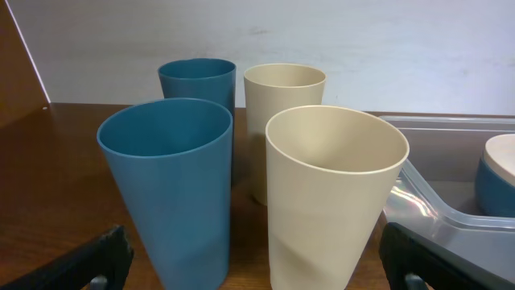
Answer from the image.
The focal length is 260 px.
If the blue cup at (163, 139) were slid straight up to the top edge of the photo, would it still be in the left half?
A. yes
B. no
Answer:
A
To move the blue cup at (163, 139) away from the middle of the image, do I slide it left or right?
A. right
B. left
Answer:
B
